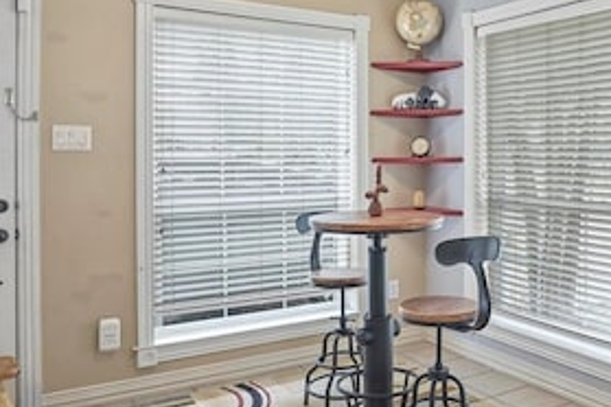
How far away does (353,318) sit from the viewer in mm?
4483

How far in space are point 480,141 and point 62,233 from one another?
2.45m

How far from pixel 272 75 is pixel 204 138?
59 cm

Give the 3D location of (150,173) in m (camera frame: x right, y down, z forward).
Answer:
(-0.83, -0.18, 3.99)

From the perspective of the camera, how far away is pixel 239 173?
4.26 metres

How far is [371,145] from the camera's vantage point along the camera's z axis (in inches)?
178

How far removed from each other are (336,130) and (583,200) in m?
1.77

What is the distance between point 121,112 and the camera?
3.91 m

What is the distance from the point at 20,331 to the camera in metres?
3.79

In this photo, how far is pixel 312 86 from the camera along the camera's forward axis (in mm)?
4392

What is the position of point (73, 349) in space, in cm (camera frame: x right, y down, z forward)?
(-116, 75, 390)

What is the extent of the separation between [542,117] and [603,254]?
0.90m

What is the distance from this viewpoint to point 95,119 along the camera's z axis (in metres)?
3.86

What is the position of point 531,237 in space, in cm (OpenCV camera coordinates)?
(137, 21, 383)

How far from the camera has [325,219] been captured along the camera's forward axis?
3.04m

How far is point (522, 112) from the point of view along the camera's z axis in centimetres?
382

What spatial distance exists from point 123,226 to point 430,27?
2.29m

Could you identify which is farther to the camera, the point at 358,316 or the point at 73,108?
the point at 358,316

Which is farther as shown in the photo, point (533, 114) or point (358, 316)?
point (358, 316)

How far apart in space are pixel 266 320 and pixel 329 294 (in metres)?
0.45
